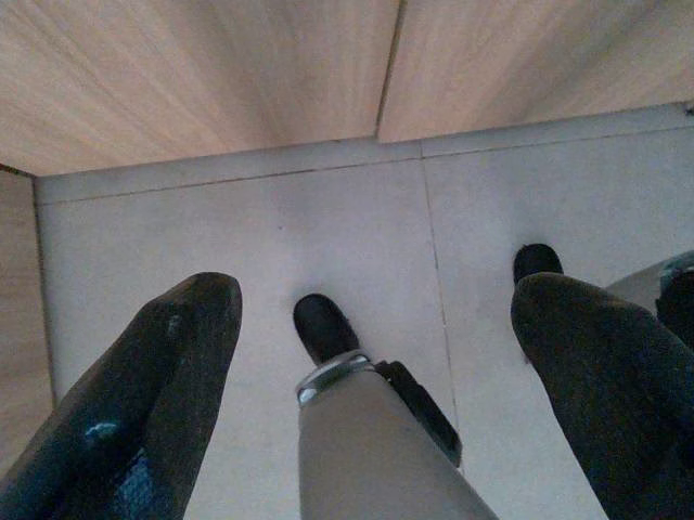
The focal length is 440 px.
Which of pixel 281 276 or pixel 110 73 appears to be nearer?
pixel 110 73

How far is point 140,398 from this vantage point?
0.194 feet

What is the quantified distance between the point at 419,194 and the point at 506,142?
15.5 centimetres

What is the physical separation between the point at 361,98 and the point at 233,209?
0.27 metres

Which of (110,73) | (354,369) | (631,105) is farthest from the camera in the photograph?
(631,105)

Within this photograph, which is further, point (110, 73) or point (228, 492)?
point (228, 492)

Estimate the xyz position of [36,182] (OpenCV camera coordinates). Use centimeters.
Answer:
(-45.8, -11.3, 63.9)

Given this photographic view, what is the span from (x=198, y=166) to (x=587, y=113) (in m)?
0.56

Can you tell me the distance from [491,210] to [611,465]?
0.62m

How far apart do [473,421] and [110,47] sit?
627 millimetres

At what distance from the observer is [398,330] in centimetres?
65.2

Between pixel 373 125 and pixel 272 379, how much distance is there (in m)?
0.39

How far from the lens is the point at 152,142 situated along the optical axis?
1.758 ft

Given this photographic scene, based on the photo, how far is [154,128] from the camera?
491 mm

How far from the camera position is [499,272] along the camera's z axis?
65.7 centimetres

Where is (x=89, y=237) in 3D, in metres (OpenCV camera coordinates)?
(-0.382, -0.032, 0.643)

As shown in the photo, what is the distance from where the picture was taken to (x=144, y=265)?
0.64 m

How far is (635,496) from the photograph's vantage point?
66 millimetres

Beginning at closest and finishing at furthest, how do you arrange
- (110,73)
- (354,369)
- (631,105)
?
1. (354,369)
2. (110,73)
3. (631,105)

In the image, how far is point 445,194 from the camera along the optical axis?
66.0 cm

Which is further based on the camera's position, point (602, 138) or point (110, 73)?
point (602, 138)

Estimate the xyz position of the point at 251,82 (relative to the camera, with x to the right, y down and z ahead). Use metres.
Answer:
(-0.094, -0.167, 0.415)

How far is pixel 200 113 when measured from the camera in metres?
0.47
